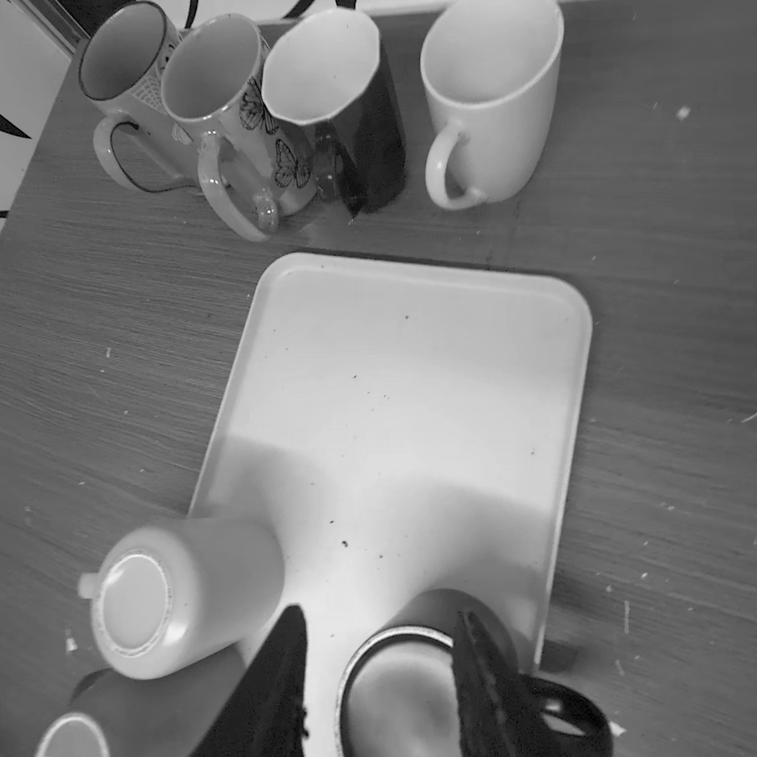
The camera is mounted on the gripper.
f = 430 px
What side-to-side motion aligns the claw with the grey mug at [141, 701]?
135 millimeters left
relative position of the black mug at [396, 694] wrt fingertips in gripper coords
9 millimeters right, then 114 millimeters down, then 51 millimeters forward
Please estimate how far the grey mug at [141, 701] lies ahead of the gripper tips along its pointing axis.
83 millimeters
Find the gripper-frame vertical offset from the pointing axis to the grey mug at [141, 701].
175 millimeters down
